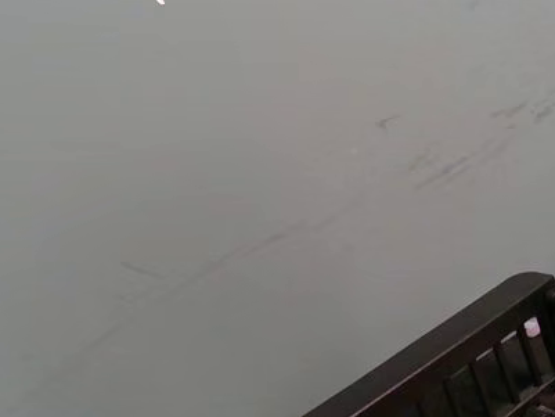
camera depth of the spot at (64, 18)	367mm.
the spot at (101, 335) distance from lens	435mm.
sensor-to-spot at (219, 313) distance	459mm.
